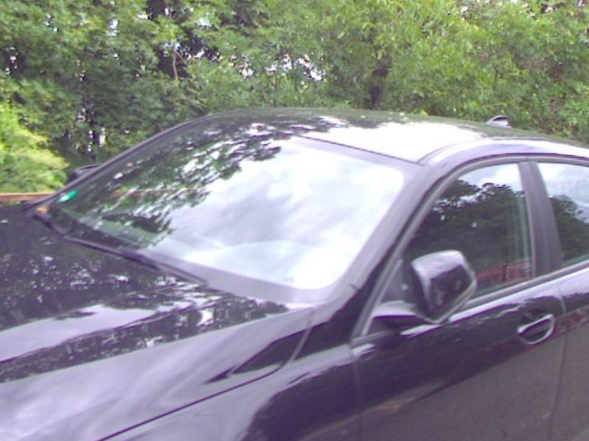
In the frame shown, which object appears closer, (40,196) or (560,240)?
(40,196)

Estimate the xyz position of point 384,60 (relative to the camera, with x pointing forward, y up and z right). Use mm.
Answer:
(11138, 1897, 1065)

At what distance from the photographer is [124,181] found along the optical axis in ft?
11.3

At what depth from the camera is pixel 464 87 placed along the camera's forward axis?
12.6 metres

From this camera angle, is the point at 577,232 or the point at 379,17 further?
the point at 379,17

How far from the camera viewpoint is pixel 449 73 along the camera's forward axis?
1228 centimetres

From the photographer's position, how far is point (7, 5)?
10768 millimetres

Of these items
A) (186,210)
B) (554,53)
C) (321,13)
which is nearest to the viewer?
(186,210)

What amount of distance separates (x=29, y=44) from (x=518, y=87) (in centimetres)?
639

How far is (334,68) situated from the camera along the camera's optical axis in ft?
36.8

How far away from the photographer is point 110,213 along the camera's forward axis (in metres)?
3.60

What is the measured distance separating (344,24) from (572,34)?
12.9ft

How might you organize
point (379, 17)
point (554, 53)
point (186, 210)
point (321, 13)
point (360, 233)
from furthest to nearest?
1. point (554, 53)
2. point (321, 13)
3. point (379, 17)
4. point (360, 233)
5. point (186, 210)

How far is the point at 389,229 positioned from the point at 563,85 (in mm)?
9042

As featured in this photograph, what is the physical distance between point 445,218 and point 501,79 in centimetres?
924

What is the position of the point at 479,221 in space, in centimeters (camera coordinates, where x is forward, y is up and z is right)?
(345, 0, 67)

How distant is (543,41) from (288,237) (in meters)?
8.82

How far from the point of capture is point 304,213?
4.15 meters

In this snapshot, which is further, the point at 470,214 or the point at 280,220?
the point at 280,220

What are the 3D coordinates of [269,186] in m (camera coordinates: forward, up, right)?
(4.17, 0.15, -0.12)

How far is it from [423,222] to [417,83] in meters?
6.63

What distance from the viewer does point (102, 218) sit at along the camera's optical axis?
135 inches

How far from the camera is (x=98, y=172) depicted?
3.47 m
